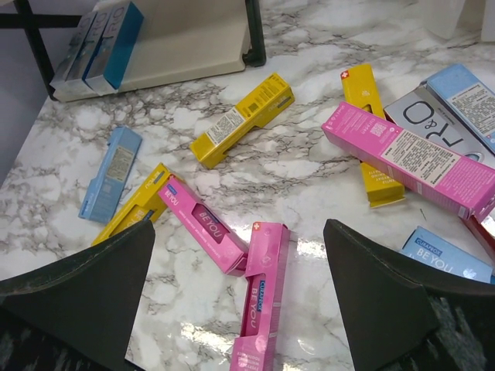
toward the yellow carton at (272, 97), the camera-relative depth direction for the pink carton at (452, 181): farther
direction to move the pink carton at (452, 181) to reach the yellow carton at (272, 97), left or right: left
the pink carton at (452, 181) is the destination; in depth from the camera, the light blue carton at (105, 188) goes closer
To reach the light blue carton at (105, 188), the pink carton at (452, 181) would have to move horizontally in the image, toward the left.
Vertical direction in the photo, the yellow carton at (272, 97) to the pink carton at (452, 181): down.
